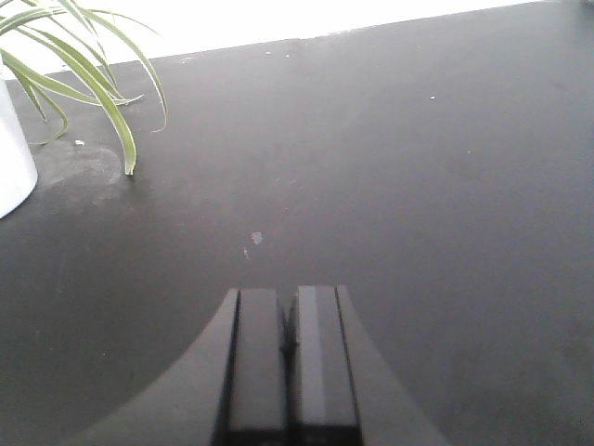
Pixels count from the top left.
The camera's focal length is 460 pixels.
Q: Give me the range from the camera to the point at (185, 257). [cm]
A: 34.1cm, roughly.
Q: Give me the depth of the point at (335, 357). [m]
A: Maybe 0.090m.
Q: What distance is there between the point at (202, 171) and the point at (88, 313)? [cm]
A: My estimate is 17.8cm.
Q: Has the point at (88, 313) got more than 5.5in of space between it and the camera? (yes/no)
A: Yes
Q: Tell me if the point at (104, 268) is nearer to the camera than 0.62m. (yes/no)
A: Yes
